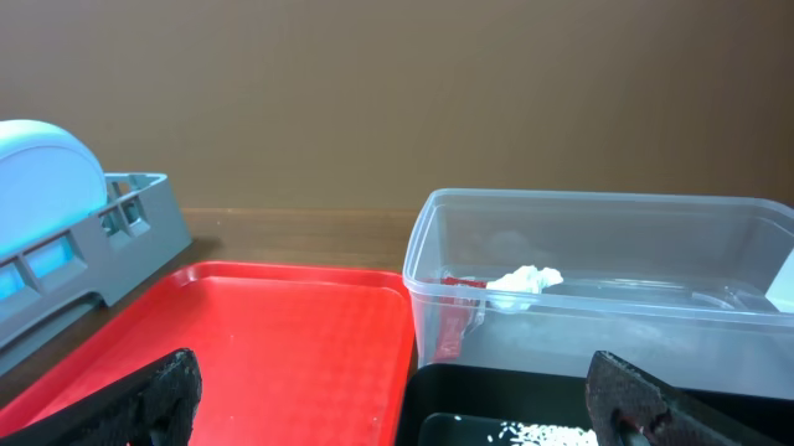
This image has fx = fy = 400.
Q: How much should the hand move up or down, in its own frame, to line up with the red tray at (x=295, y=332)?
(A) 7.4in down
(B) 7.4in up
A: A
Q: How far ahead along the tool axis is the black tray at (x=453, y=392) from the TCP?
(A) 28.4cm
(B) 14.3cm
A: B
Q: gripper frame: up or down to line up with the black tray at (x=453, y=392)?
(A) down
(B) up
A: A
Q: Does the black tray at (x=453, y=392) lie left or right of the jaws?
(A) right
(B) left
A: A
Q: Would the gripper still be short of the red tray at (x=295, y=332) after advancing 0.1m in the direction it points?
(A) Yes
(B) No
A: A
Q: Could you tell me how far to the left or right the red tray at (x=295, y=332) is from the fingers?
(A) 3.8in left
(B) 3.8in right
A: A
